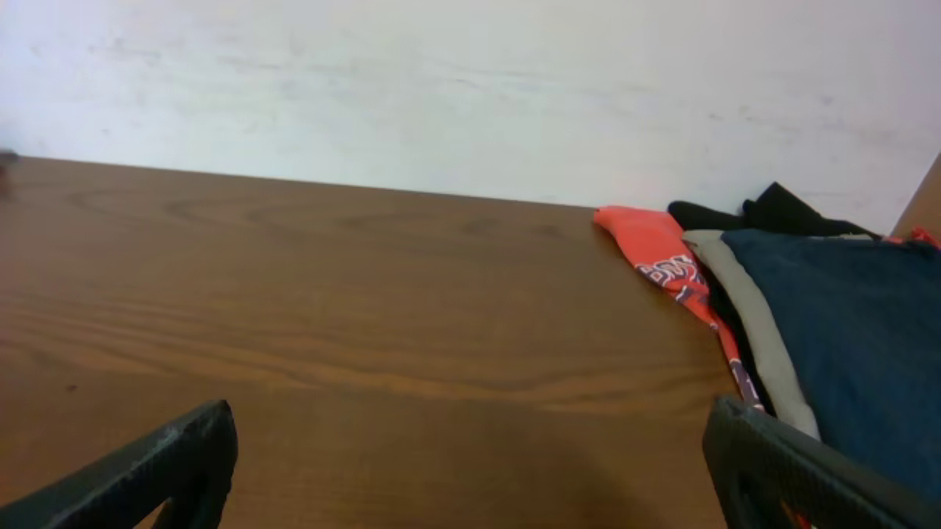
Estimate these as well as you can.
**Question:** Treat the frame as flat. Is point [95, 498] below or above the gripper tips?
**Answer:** Below

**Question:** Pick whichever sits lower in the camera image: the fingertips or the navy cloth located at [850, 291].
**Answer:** The fingertips

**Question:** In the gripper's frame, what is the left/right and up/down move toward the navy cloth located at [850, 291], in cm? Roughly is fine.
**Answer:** Right: 32 cm, then down: 12 cm

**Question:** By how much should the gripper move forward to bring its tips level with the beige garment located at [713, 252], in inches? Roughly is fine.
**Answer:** 14 in

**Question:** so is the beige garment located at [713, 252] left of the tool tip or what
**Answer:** No

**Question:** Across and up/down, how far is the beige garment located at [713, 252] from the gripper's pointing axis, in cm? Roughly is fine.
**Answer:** Right: 24 cm, then down: 11 cm

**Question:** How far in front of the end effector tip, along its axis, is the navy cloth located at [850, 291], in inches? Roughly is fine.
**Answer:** 11 in

